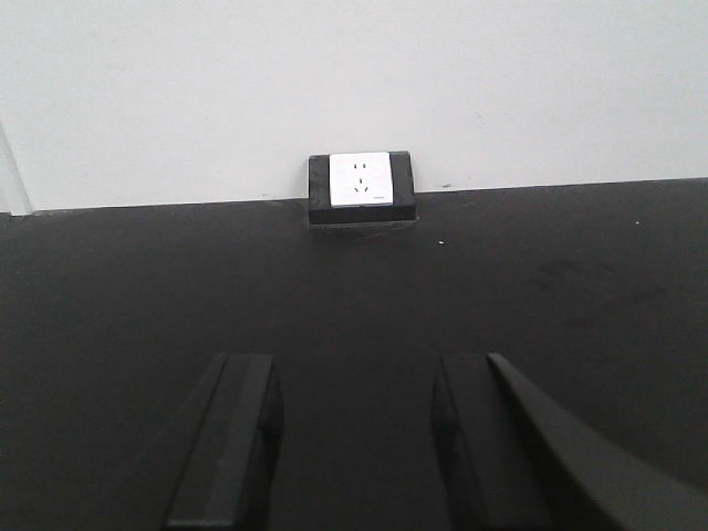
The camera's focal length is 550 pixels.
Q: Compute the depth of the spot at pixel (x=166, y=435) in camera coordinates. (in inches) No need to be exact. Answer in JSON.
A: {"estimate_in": 4}
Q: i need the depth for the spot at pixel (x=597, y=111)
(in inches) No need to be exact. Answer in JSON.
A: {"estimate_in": 30}
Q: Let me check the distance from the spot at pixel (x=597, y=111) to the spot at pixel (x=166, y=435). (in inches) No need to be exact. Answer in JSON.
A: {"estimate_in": 32}
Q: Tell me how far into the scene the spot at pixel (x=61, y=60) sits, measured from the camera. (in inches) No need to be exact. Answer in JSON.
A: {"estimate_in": 28}
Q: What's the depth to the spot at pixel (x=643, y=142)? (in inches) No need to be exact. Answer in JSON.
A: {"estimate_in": 31}
